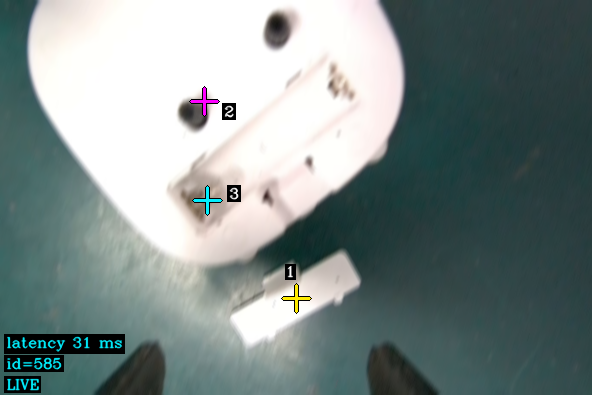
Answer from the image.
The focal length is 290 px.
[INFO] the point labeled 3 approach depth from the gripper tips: 3.9 cm
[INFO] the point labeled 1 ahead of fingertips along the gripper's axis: 3.2 cm
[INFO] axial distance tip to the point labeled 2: 3.8 cm
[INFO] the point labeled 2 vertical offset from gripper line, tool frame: 7.1 cm up
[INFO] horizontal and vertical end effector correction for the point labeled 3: 2.0 cm left, then 3.6 cm up
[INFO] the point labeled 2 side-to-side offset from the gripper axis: 1.8 cm left
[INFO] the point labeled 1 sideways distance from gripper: 1.7 cm right
